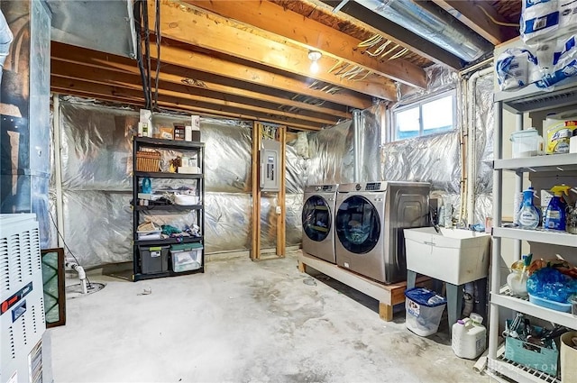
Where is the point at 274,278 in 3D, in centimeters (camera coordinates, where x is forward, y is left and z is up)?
(320, 18, -110)

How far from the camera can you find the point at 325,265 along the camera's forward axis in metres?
2.88

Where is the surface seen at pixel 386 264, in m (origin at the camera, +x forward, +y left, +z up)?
(2.19, -0.84, -0.63)

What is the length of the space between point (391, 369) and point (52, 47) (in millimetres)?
3535

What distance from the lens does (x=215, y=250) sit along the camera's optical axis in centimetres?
411

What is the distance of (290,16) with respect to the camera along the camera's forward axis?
187 cm

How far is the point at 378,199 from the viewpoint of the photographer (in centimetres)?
224

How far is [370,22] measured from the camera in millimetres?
1683

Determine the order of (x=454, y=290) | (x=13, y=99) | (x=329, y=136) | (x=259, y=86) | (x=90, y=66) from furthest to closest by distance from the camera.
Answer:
(x=329, y=136) → (x=259, y=86) → (x=90, y=66) → (x=454, y=290) → (x=13, y=99)

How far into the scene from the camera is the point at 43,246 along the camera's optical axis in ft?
4.45

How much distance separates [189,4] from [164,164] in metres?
2.58

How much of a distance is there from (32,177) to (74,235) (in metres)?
2.64

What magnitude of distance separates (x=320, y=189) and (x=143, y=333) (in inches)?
85.8

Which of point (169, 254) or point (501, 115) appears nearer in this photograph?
point (501, 115)

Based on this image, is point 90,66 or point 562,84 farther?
point 90,66

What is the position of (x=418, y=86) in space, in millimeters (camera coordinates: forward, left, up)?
(2631, -1344, 1088)

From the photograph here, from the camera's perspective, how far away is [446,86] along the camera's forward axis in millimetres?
2518

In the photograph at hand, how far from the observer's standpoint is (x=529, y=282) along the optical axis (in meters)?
1.41

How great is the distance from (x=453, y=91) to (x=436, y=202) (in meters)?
1.09

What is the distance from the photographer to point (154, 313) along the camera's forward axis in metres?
2.29

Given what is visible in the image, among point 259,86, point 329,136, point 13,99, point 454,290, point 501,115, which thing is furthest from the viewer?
point 329,136

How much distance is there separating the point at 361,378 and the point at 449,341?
83 centimetres

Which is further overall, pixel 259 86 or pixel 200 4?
pixel 259 86
